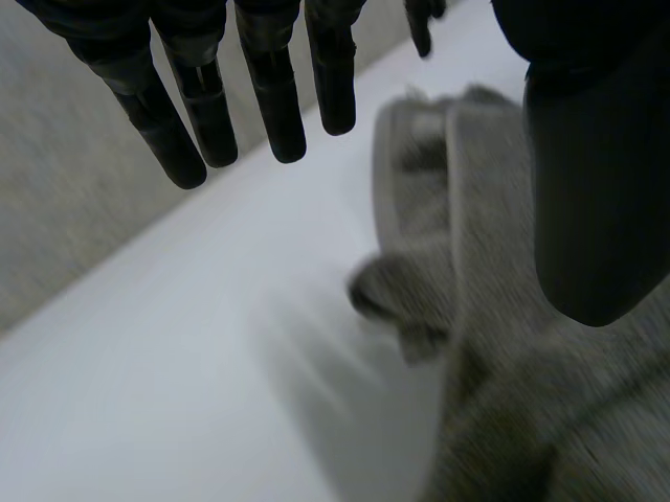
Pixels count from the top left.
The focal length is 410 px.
1. Can you tell how far point column 330, row 461 is from the camera?
That's 271 mm.
2. Along the viewing direction, how far away is point column 75, row 103?
Estimated at 589 mm.
3. distance from point column 17, row 61 to point column 58, row 369?
Looks like 412 mm.
4. For this image, is point column 75, row 61 less than 1000 mm away from the camera? Return a boolean.
True
5. What's the depth of point column 17, row 61 in this frame?
Close to 545 mm.
6. How far off is point column 58, row 369 from whoever took this picture?
Depth: 476 mm.
7. Tell me if point column 345, row 234 is beyond 190 mm from the camera. Return a boolean.
True
8. I'd like to know the distance between point column 75, row 61 and point column 345, row 234.
Roughly 473 mm.
